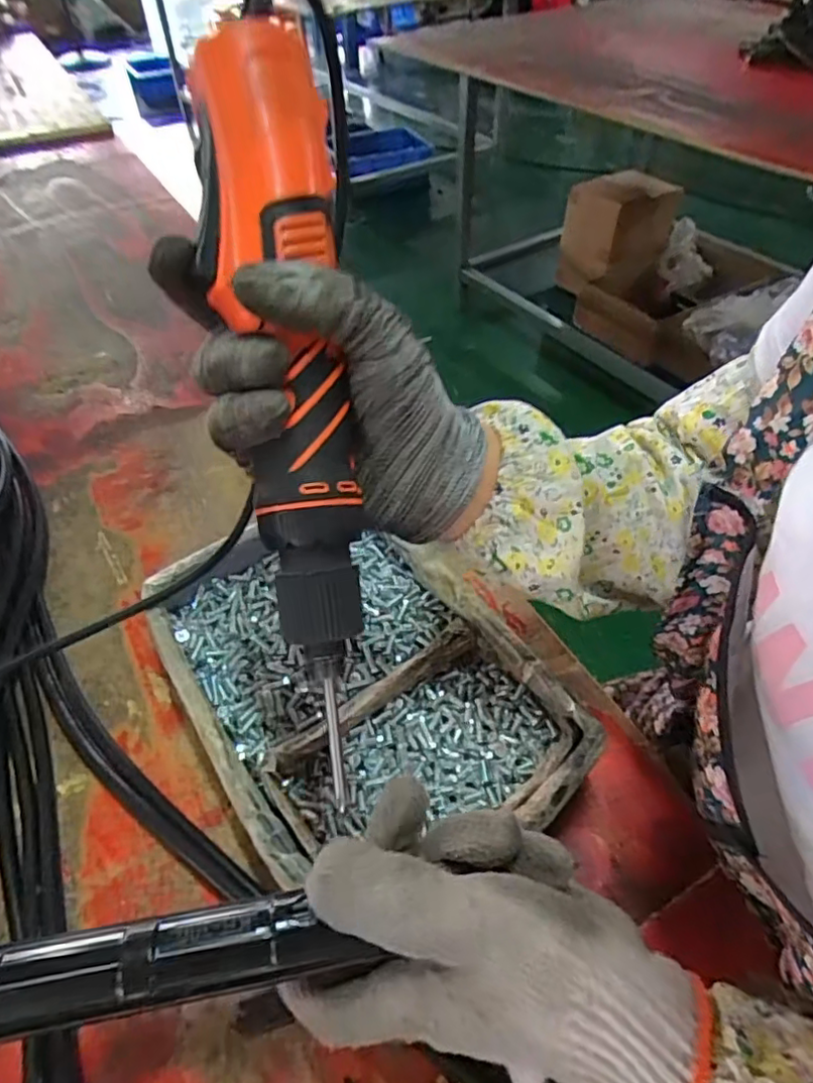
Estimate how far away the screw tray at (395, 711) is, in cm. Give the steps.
Endpoints: (252, 524), (526, 828)
True size ≈ 25.0 cm
Apparent size = √((526 - 252)² + (828 - 524)²) = 409 px
Focal length ≈ 620 px
Distance from the camera = focal length · true size / apparent size = 620 · 25.0 / 409 = 37.9 cm
